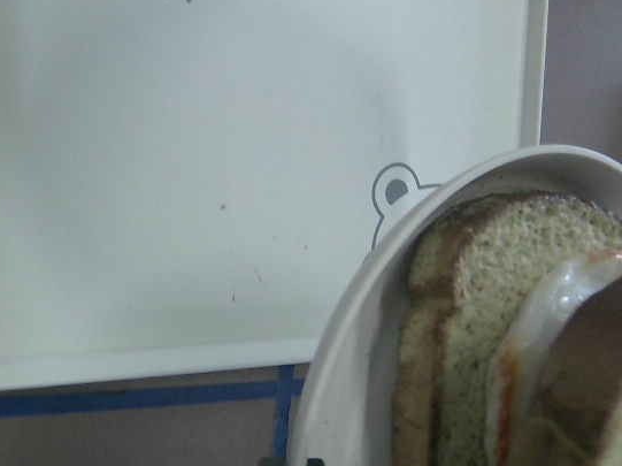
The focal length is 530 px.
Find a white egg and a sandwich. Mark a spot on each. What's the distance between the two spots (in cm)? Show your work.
White egg: pixel (542, 308), depth ≈ 16.4 cm
Sandwich: pixel (485, 257), depth ≈ 17.2 cm
Difference in the image plane ≈ 2.1 cm
Depth difference = 17.2 − 16.4 = 0.8 cm
Straight-line distance = √(difference in the image plane² + depth difference²) = √(2.1² + 0.8²) = 2.2 cm
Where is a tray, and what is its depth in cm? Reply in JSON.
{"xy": [160, 130], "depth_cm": 25.9}
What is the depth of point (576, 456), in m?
0.141
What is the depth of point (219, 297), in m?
0.275
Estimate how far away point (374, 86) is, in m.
0.307
